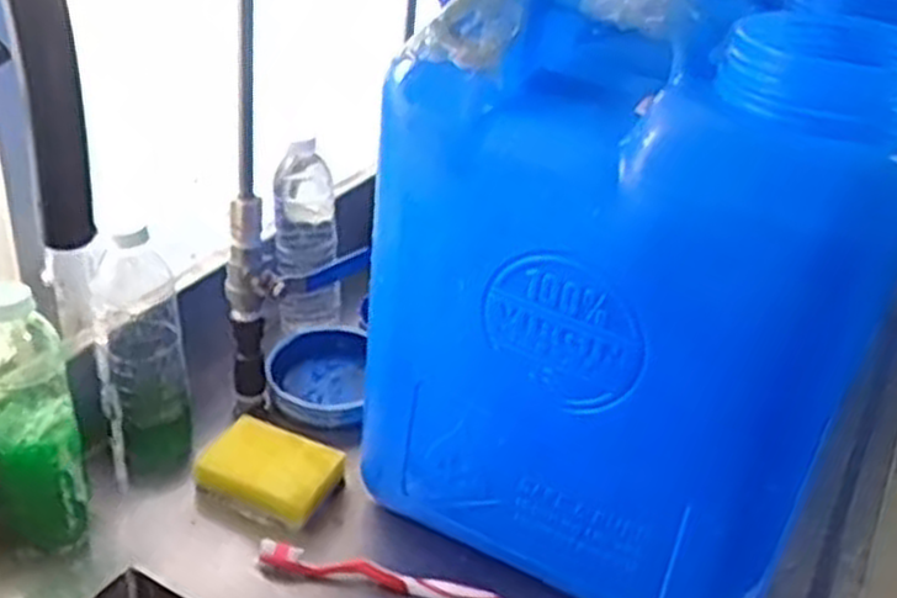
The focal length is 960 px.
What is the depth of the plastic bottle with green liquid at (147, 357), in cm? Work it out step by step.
Edge pixels: (121, 231), (157, 477)
Actual span ≈ 19.9 cm
Span in pixels = sqrt((157 - 121)^2 + (477 - 231)^2) = 249 px
Distance = focal length * actual span / span in pixels = 960 * 19.9 / 249 = 76.7 cm
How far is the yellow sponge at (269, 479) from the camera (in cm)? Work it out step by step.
Edge pixels: (205, 447), (328, 496)
Actual span ≈ 10.9 cm
Span in pixels = sqrt((328 - 205)^2 + (496 - 447)^2) = 132 px
Distance = focal length * actual span / span in pixels = 960 * 10.9 / 132 = 79.3 cm
